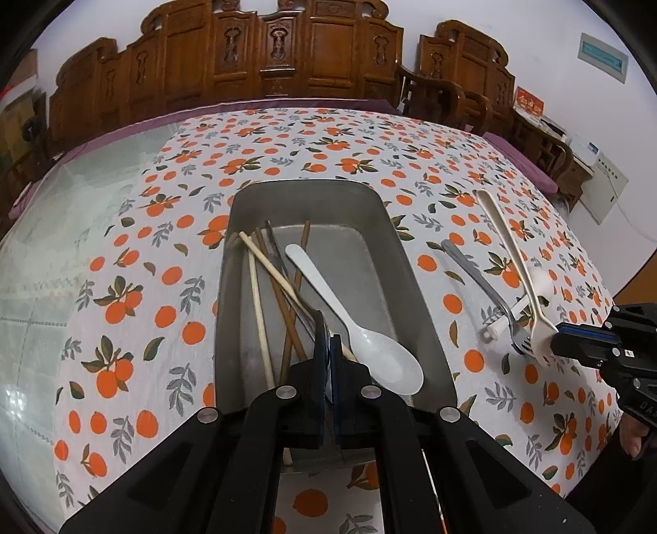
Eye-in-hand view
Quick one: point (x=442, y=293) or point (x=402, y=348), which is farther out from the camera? Point (x=442, y=293)
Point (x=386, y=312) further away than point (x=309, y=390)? Yes
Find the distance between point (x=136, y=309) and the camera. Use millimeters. 175 mm
